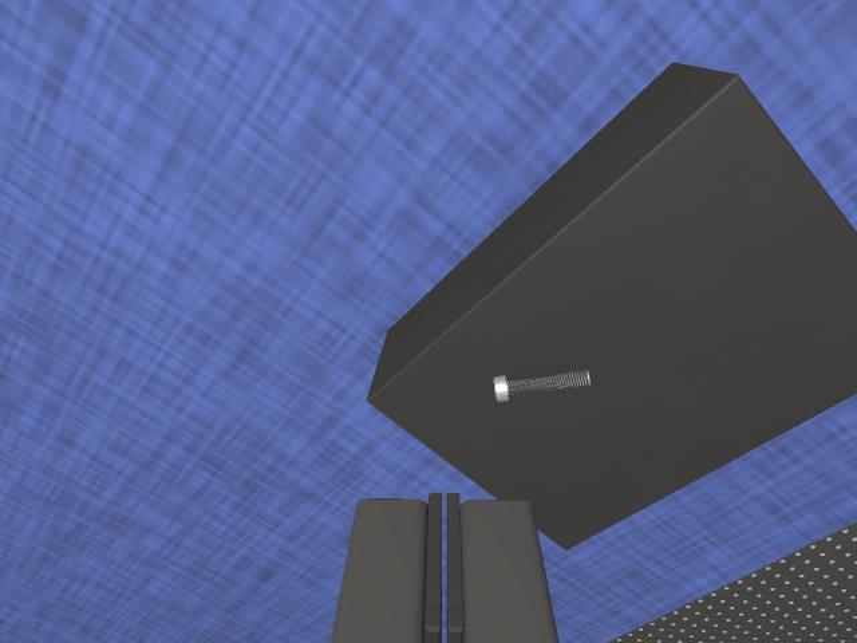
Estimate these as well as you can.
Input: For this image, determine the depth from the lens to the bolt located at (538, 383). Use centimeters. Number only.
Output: 18.5
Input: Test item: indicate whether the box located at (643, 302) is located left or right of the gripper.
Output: right
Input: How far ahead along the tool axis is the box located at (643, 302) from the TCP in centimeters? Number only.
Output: 8.9
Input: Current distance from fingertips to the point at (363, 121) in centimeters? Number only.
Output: 16.4
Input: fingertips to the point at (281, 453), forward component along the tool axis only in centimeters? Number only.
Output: 16.0
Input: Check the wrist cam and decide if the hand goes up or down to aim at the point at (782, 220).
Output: up
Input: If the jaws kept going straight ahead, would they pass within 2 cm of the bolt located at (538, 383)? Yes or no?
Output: No.
